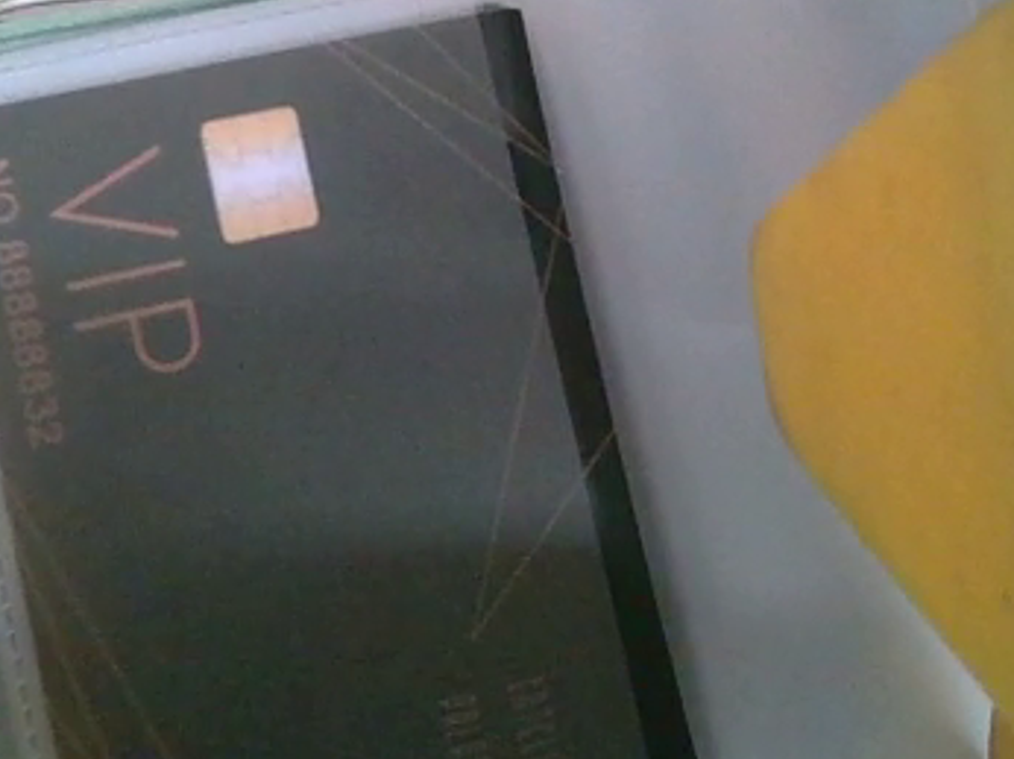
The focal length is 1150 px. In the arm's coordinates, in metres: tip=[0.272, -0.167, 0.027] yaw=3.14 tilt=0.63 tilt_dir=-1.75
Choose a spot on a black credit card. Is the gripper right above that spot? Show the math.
Black credit card: at (361, 693)
Spot straight below the gripper: (508, 676)
Gap right in the picture ≈ -0.012 m
Gap up in the picture ≈ -0.001 m
Picture right, in the arm's axes = (cos(yaw), sin(yaw)) = (cos(3.14), sin(3.14)) = (-1.000, 0.002)
Picture up, in the arm's axes = (-sin(yaw), cos(yaw)) = (-0.002, -1.000)
Move = gap right × picture right + gap up × picture up = -0.012 × (-1.000, 0.002) + (-0.001) × (-0.002, -1.000) = (0.012, 0.001) m
Goal = tip + move = (0.272, -0.167) + (0.012, 0.001) = (0.284, -0.166) m
Length of the move = √(0.012² + 0.001²) = 0.012 m
Lined up (within 0.02 m)? 0.012 < 0.02, so yes
